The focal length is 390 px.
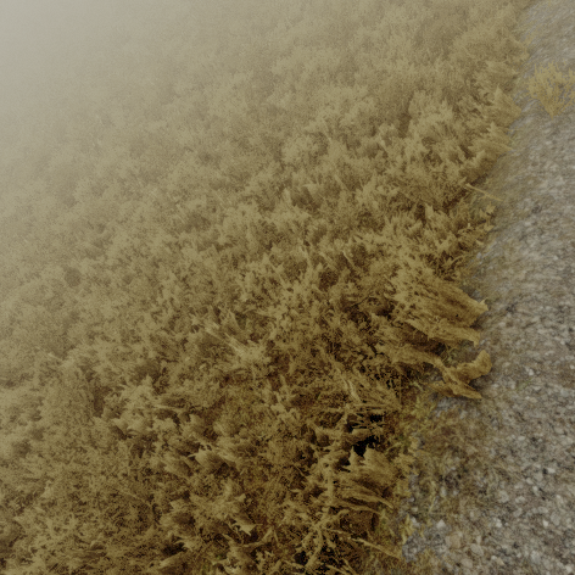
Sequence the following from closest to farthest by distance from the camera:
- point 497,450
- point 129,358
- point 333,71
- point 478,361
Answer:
point 497,450
point 478,361
point 129,358
point 333,71

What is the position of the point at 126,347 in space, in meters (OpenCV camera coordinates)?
(-2.05, 0.79, 4.89)

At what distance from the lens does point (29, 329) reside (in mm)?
5213

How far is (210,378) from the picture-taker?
13.3 ft

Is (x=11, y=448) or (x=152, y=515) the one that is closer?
(x=152, y=515)

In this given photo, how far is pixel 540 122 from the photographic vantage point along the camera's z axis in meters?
4.02

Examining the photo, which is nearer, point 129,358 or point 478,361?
point 478,361

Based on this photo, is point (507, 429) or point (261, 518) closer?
point (507, 429)

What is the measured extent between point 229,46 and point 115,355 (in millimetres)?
7882

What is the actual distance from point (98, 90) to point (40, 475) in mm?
9579

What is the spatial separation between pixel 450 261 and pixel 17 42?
30.2 m

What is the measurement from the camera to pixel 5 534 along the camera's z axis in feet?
12.7

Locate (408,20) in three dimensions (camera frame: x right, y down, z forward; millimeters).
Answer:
(2034, -4423, 7043)

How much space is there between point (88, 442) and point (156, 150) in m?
5.04

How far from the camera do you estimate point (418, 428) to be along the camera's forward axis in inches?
116

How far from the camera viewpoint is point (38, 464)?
13.3 feet

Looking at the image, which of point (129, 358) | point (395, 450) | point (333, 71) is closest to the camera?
point (395, 450)

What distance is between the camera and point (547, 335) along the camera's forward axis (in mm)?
2697

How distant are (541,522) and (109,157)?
8.51 m

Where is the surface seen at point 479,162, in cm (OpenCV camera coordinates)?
(201, -128, 424)

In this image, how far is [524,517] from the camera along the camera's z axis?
6.94 feet

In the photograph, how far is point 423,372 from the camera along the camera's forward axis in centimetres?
327

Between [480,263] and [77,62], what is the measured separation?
1524 cm
